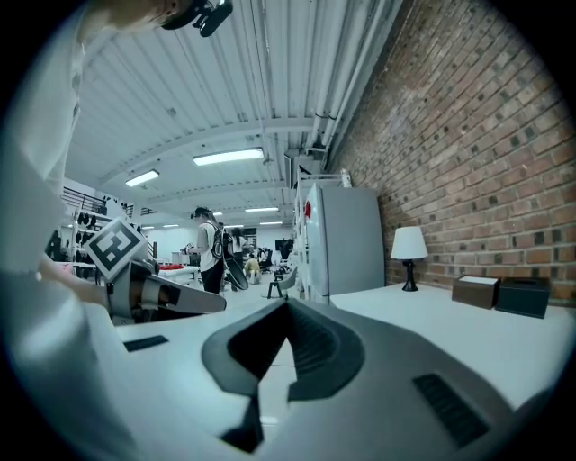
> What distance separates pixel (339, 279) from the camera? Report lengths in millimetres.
about 910 millimetres
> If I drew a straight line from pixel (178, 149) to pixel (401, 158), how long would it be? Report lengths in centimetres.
about 312.6 centimetres
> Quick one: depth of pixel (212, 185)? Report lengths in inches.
about 147.2 inches
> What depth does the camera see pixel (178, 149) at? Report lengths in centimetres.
about 181.8 centimetres
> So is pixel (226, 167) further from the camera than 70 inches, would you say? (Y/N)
Y
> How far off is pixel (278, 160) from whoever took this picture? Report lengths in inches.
about 113.8 inches
